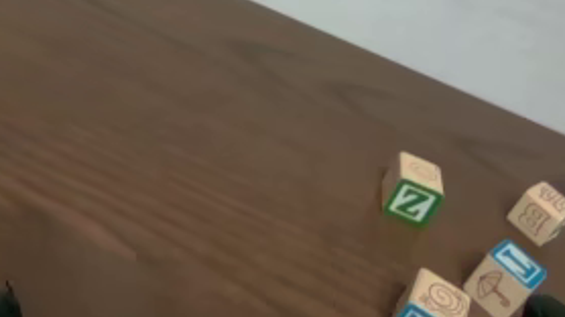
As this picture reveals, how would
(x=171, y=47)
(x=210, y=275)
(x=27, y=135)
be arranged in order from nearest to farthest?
(x=210, y=275) < (x=27, y=135) < (x=171, y=47)

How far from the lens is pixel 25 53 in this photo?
16.22 inches

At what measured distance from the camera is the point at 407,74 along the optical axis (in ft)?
2.00

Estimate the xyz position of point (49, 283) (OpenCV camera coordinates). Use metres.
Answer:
(-0.102, 0.054, 0.293)

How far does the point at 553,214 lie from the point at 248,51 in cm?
25.6

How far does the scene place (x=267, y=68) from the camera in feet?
1.70

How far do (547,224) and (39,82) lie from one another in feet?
1.15

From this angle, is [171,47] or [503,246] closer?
[503,246]

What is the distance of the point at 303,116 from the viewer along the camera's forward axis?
19.00 inches

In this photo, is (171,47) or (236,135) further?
(171,47)

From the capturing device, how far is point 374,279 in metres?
0.38

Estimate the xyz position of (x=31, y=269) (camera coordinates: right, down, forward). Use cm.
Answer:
(-11.1, 4.8, 29.5)

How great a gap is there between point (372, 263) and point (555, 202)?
16.2 cm

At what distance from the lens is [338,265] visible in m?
0.38

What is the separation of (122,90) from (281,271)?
6.28 inches

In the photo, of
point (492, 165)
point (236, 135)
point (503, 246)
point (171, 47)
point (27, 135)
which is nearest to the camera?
point (27, 135)

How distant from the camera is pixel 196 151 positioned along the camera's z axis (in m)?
0.40

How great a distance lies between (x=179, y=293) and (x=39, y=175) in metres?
0.10

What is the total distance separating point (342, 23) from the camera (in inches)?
23.90

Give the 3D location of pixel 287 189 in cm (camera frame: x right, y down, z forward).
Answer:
(0.3, 1.9, 41.0)

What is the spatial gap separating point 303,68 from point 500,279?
239 mm

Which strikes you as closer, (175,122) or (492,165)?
(175,122)

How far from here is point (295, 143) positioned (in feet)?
1.49
